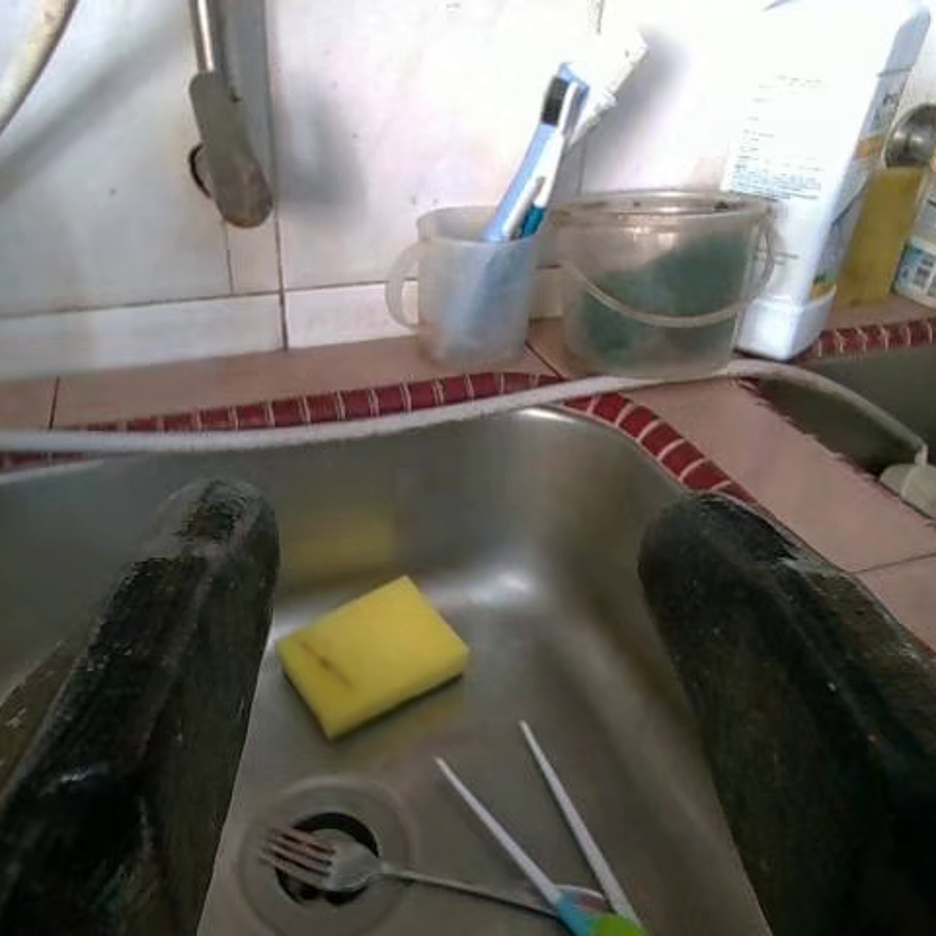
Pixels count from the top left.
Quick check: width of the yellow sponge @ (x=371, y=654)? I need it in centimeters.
Approximately 9.6 cm.
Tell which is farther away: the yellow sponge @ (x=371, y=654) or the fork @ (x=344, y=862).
The yellow sponge.
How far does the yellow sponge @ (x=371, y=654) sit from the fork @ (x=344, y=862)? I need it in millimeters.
Approximately 112 mm.
